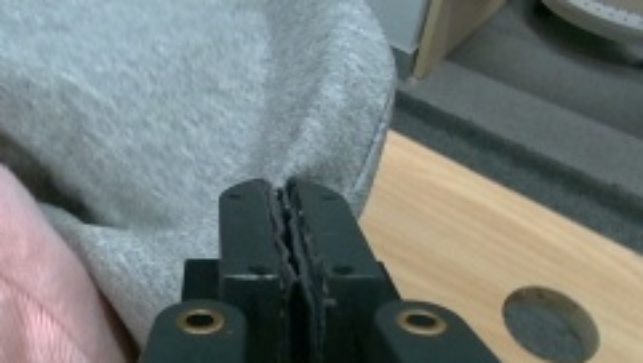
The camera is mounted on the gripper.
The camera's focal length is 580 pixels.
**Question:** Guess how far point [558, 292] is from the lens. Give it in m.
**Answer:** 0.357 metres

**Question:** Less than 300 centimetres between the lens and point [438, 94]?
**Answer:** yes

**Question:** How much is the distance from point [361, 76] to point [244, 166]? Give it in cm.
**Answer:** 4.2 centimetres

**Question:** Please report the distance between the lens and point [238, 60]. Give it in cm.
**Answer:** 19.6 centimetres

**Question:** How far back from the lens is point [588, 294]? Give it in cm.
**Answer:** 35.8 centimetres

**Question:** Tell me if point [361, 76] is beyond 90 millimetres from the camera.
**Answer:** yes

